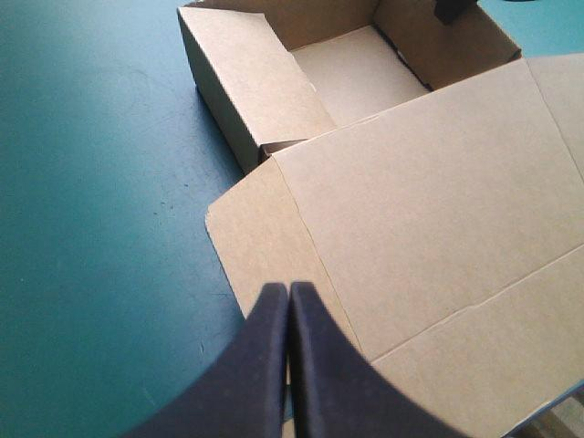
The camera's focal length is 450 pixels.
Tell me how far it is between the tray at pixel [346, 72] and the point at [181, 110]. Roughly is fine. Reply in plain English.
Answer: Taking depth into account, the tray at pixel [346, 72] and the point at [181, 110] are 0.20 m apart.
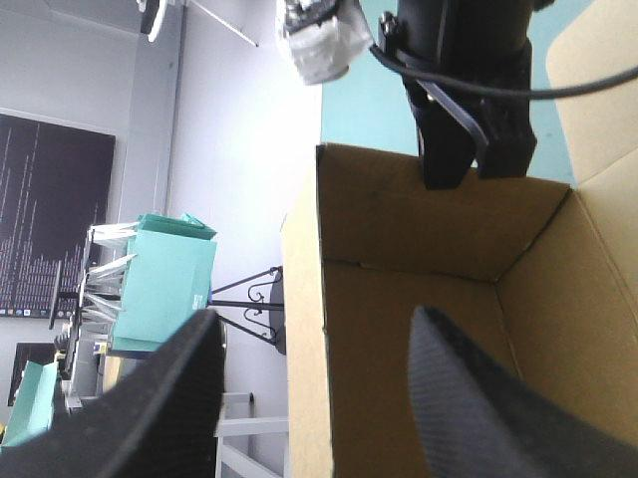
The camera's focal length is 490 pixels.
Tell me how far it is between the point at [23, 416] and the point at [220, 453]. Roughly is fine. Reply in plain English.
Answer: Taking depth into account, the point at [23, 416] and the point at [220, 453] are 1.19 m apart.
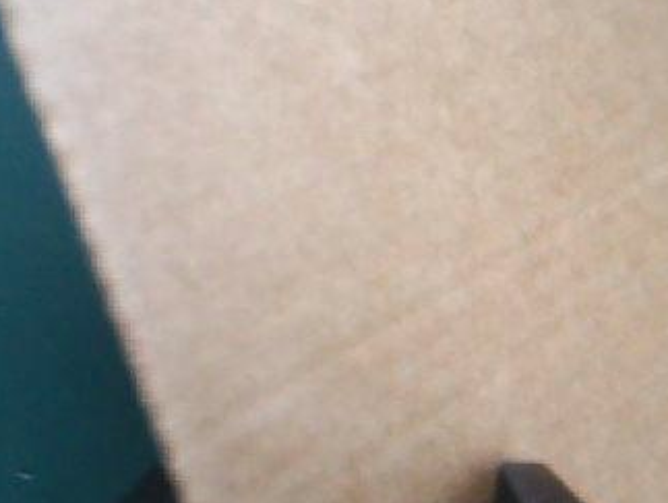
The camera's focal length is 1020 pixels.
Tell me how far it is between the point at [302, 479] and the point at [139, 25]. Roughly is fine. Reply in plain English.
Answer: Taking depth into account, the point at [302, 479] and the point at [139, 25] are 0.05 m apart.
